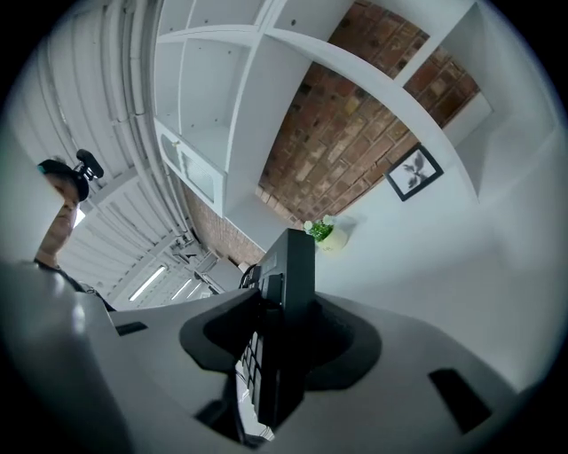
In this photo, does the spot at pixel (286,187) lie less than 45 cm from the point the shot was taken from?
No
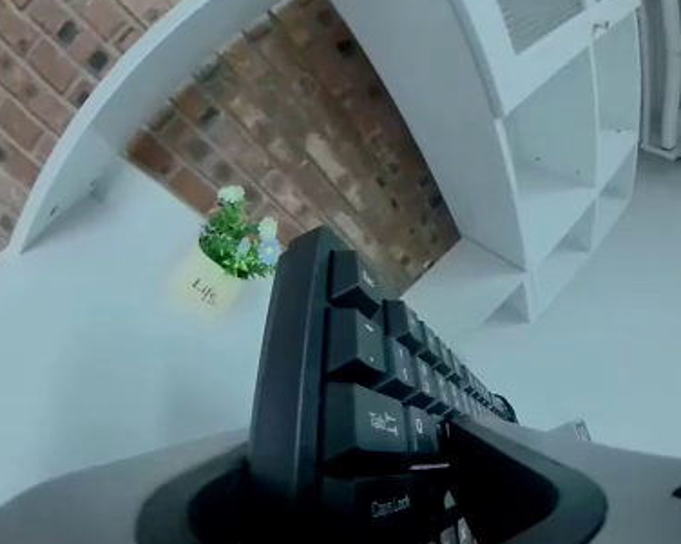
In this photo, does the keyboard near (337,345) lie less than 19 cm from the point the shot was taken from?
Yes
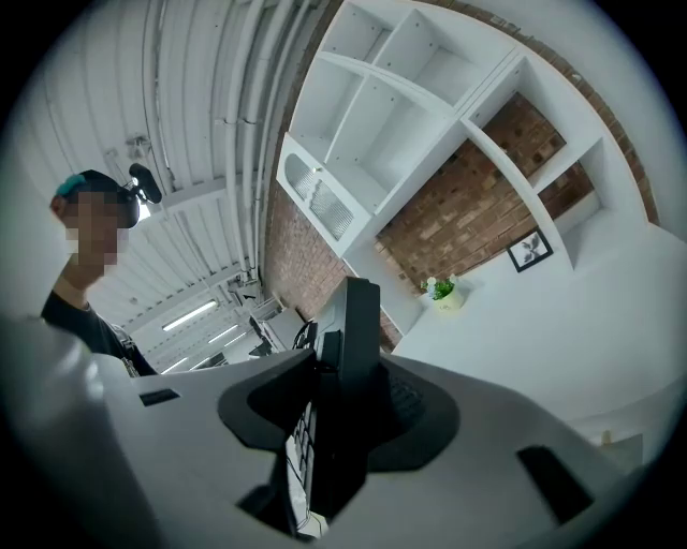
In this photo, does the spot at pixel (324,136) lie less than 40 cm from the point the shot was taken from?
No
